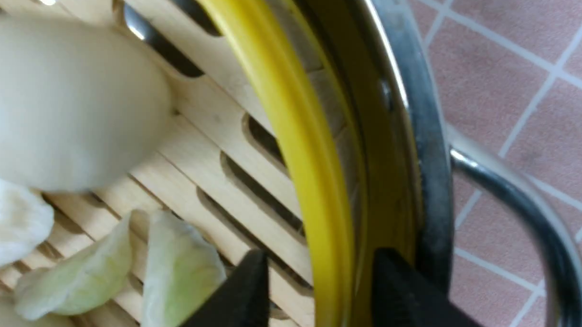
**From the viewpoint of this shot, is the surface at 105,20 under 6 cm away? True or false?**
false

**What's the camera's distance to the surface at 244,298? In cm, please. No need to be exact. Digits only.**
9

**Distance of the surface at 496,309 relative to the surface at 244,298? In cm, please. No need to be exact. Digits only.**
14

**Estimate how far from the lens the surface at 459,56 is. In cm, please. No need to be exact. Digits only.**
16

